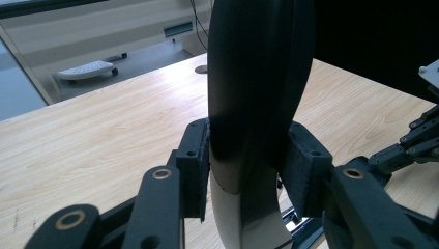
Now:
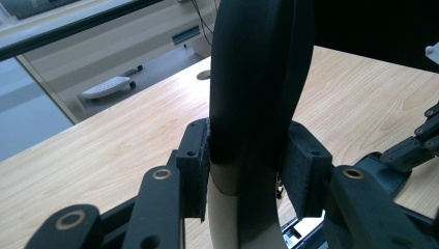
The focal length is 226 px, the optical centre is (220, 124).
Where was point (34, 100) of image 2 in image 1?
[5, 71]
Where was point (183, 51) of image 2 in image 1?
[171, 45]
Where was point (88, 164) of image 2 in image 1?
[78, 142]
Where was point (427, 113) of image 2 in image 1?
[410, 125]
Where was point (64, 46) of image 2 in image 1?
[48, 19]
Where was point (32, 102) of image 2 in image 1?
[2, 73]
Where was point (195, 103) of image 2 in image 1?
[193, 94]
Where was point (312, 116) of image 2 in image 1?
[305, 120]
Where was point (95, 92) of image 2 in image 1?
[73, 74]
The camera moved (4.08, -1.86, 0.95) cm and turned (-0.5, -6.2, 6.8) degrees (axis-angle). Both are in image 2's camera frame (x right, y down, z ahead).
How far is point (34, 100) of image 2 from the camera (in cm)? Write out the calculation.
Match in image 1: (5, 71)
Lens distortion: small
Without the rotation = (5, 71) rotated by (0.5, 6.2, -6.8) degrees = (43, 96)
Disparity in x = 43 - 34 = 9 px, too small to triangulate
Depth: about 120.1 cm
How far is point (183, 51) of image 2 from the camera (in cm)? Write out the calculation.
Match in image 1: (171, 45)
Lens distortion: small
Without the rotation = (171, 45) rotated by (0.5, 6.2, -6.8) degrees = (187, 49)
Disparity in x = 187 - 183 = 4 px, too small to triangulate
Depth: about 231.2 cm
